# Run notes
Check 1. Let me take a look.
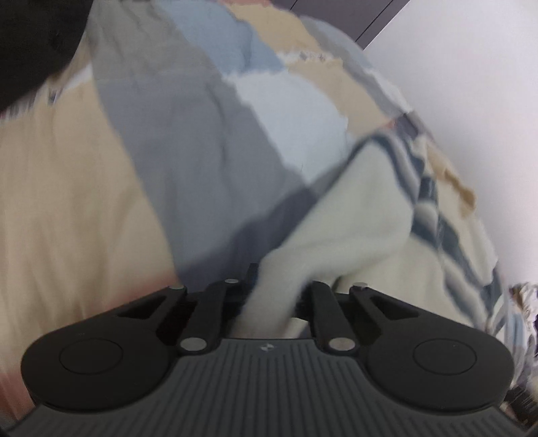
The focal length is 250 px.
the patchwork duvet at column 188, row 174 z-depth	21 cm
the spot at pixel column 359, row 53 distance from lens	70 cm
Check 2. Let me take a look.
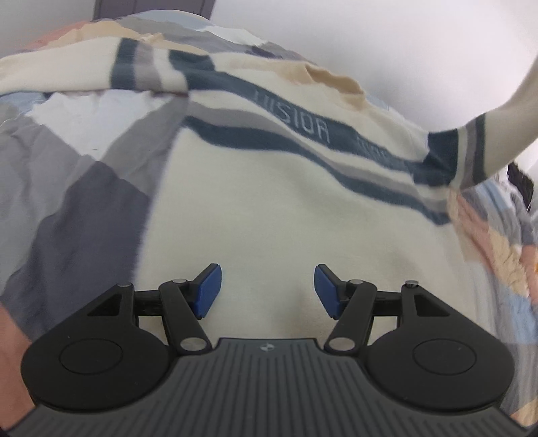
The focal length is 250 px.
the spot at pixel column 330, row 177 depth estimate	30 cm
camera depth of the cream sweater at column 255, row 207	23 cm
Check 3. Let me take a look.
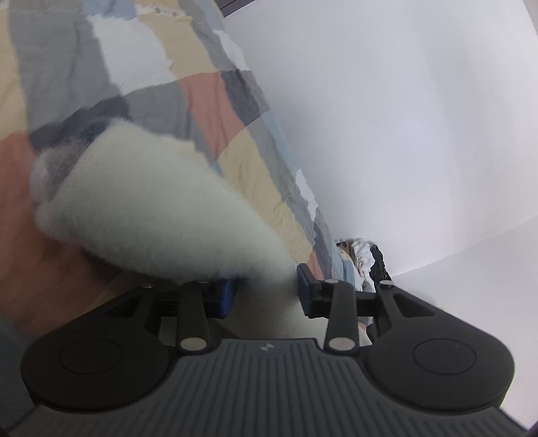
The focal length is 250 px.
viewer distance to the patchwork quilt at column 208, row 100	53 cm
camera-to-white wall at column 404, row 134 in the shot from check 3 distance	124 cm
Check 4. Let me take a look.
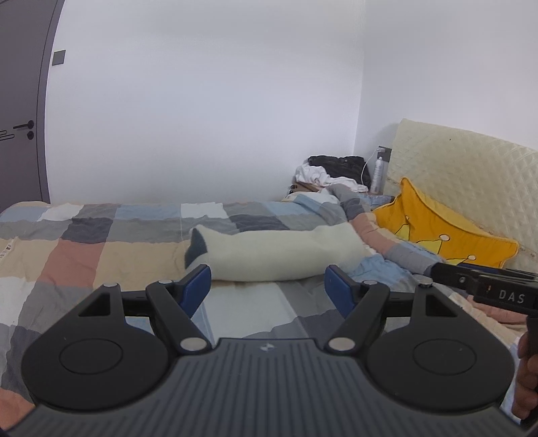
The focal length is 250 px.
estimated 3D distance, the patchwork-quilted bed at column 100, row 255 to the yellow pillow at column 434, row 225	107 cm
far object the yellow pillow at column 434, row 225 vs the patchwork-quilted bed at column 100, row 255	the yellow pillow
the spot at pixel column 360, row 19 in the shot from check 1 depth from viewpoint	101 cm
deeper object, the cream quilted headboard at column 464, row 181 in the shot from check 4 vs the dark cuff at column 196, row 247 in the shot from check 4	the cream quilted headboard
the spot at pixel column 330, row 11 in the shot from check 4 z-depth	128 cm
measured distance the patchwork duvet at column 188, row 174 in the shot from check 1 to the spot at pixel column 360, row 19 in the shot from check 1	139 cm
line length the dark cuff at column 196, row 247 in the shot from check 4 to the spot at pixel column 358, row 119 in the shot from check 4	146 cm
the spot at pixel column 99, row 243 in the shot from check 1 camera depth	15 cm
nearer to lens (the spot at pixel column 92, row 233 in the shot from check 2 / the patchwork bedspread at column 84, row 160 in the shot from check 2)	the spot at pixel column 92, row 233 in the shot from check 2
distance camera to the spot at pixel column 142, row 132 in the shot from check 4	122 cm
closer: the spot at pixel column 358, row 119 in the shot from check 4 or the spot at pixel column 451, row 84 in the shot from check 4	the spot at pixel column 451, row 84 in the shot from check 4
